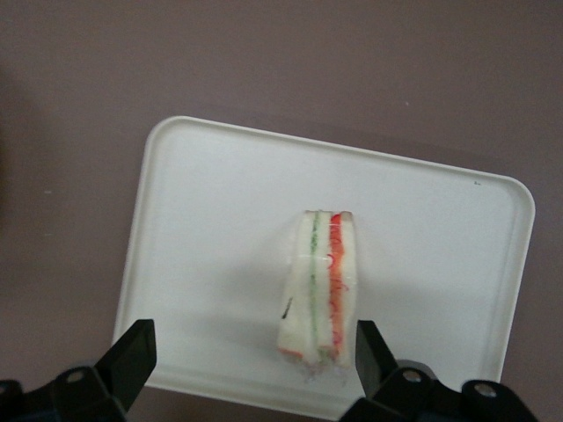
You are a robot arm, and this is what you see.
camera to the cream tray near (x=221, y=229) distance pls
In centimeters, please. 33.9 cm.
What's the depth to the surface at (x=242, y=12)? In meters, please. 0.335 m.
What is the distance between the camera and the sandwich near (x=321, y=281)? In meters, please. 0.296 m.
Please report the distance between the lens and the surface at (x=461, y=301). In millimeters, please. 339 mm.
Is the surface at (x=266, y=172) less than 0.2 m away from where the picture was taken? No.
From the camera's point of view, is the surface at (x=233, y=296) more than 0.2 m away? Yes.
